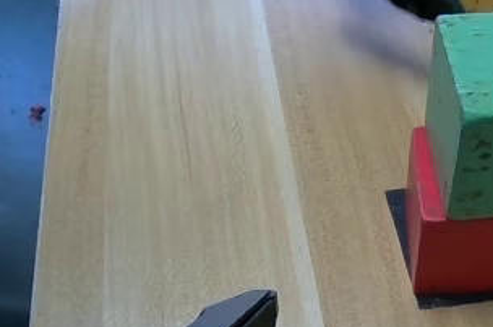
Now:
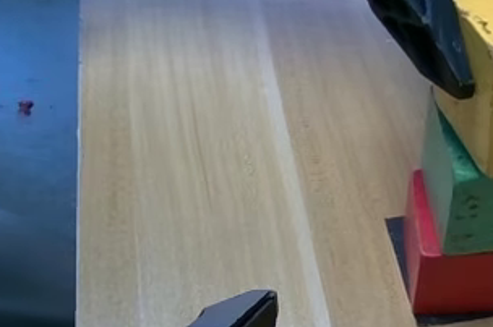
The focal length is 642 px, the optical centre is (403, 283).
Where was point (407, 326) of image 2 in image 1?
[408, 308]
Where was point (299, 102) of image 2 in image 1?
[293, 69]
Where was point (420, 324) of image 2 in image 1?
[422, 305]
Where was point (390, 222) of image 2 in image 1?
[390, 195]
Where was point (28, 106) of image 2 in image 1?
[40, 111]
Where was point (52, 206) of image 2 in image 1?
hidden
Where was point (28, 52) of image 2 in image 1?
[41, 58]
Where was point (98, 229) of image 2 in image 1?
[64, 198]
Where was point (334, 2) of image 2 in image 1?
out of view
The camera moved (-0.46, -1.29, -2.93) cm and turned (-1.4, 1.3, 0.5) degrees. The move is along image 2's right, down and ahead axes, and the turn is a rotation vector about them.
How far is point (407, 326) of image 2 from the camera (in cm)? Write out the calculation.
Match in image 1: (408, 308)
Lens distortion: small
Without the rotation = (408, 308) rotated by (1.4, -1.3, -0.5) degrees = (394, 292)
Disparity in y = 292 - 326 = -34 px
Pixels from centre = 292 - 283 = 9 px
Depth = (focal length · move down - pixels from centre · move ahead) / disparity = (642 · (-1.29) - 9 · (-2.93)) / (-34) = (-828.18 - (-26.37)) / (-34) = -801.81 / (-34) = 23.6 cm
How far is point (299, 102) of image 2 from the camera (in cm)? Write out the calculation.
Match in image 1: (293, 69)
Lens distortion: small
Without the rotation = (293, 69) rotated by (1.4, -1.3, -0.5) degrees = (275, 52)
Disparity in y = 52 - 102 = -50 px
Pixels from centre = 52 - 283 = -231 px
Depth = (focal length · move down - pixels from centre · move ahead) / disparity = (642 · (-1.29) - (-231) · (-2.93)) / (-50) = (-828.18 - 676.83) / (-50) = -1505.01 / (-50) = 30.1 cm
